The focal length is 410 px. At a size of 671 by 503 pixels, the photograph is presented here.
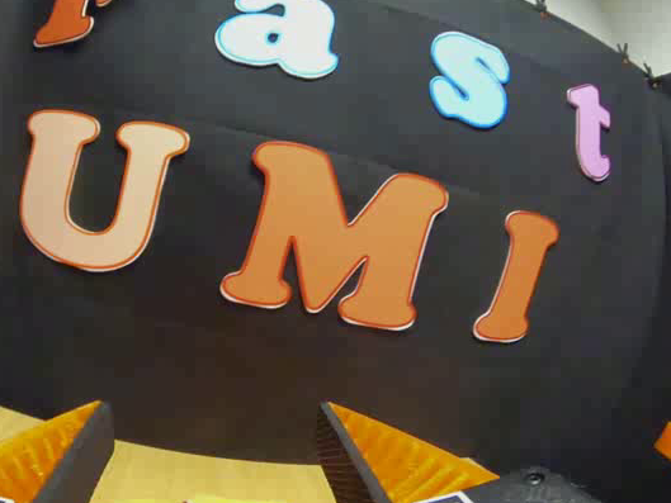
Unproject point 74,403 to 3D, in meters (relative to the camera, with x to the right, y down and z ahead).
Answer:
(-0.506, 0.371, 0.649)

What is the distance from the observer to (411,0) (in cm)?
72.7

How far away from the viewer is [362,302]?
0.754m

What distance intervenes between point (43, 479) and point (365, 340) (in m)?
0.720

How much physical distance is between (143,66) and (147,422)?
2.680ft

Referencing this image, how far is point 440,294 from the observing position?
78.1 cm

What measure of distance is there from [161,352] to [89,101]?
0.575 metres

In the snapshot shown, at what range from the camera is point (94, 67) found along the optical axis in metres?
0.615

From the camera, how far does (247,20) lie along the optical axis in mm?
678

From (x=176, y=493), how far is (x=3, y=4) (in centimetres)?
122.8

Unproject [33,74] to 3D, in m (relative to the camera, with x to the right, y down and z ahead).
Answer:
(-0.588, -0.424, 0.582)

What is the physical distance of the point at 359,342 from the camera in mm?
768

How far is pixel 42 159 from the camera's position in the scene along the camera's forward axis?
0.604 meters

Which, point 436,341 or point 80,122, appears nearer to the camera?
point 80,122

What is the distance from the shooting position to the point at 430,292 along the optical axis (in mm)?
776

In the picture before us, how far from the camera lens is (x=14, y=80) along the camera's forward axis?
57.0 centimetres

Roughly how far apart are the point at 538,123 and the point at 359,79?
42.3 centimetres

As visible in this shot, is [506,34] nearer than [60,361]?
No

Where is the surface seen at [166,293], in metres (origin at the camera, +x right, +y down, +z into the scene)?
(-0.300, 0.089, 0.681)

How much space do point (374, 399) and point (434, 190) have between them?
0.478 metres
